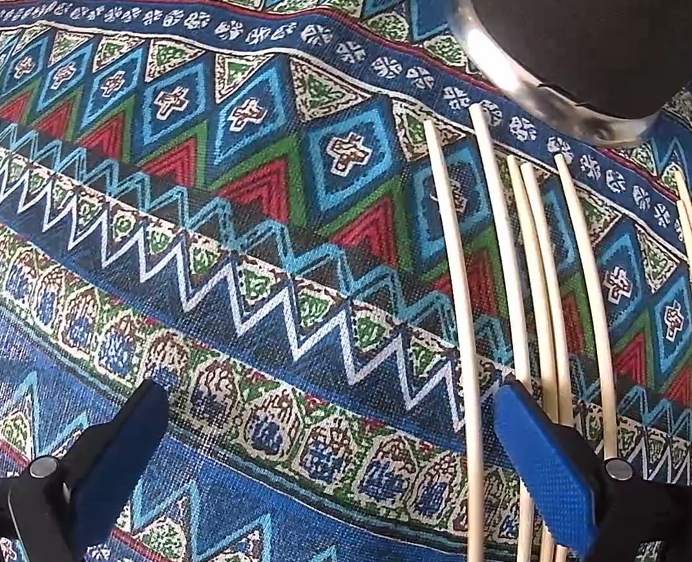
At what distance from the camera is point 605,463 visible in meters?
0.071

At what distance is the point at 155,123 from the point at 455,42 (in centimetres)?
12.6

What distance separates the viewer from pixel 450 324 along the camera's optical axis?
120mm

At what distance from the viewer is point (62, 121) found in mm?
130

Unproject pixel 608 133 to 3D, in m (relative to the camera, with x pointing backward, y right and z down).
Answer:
(-0.131, 0.110, -0.060)

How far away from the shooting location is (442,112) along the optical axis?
13.3 cm

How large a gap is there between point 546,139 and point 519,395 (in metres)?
0.097

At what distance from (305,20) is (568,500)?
174 mm

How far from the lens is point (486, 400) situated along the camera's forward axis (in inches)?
4.53

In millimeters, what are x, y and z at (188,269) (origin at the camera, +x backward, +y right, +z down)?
(-120, -50, -3)

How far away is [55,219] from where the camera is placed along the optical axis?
12.2 centimetres

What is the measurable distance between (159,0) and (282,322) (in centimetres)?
16.7

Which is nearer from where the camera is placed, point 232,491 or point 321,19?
point 232,491

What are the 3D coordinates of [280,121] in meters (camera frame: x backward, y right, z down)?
(-0.128, -0.022, -0.055)

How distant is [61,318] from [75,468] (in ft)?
0.241

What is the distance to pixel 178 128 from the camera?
13.0 cm

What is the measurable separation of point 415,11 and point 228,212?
0.120 meters

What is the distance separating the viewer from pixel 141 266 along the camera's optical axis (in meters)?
0.120

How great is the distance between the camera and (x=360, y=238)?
0.124 metres

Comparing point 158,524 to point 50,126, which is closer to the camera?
point 158,524

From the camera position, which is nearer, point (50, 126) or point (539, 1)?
point (539, 1)
